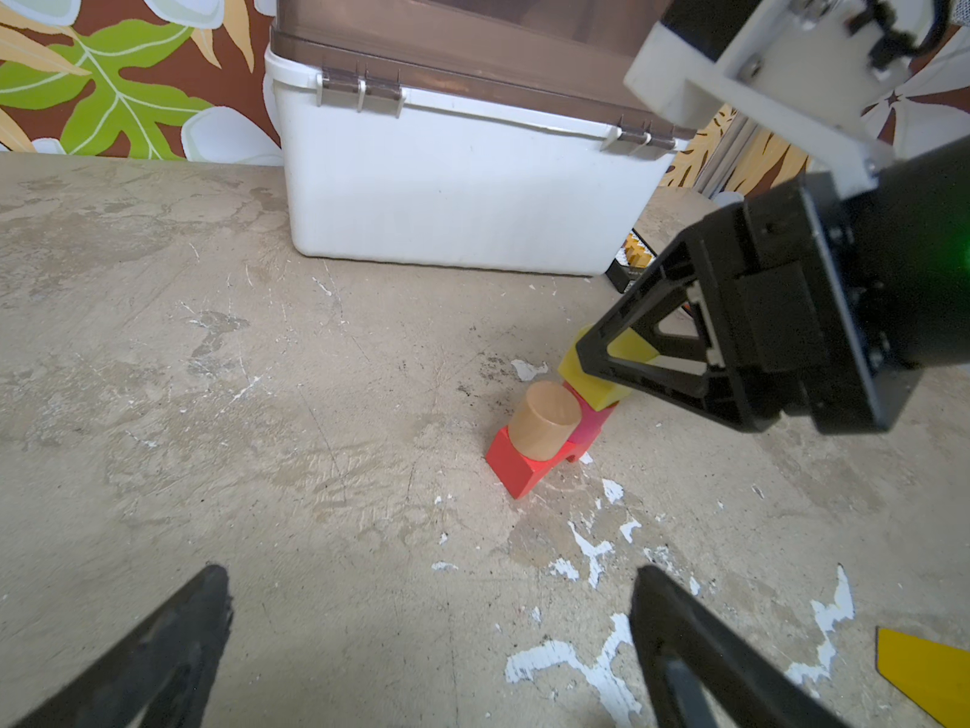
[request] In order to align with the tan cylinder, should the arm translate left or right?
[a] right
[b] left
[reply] a
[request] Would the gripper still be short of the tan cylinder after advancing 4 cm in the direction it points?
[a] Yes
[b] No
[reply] a
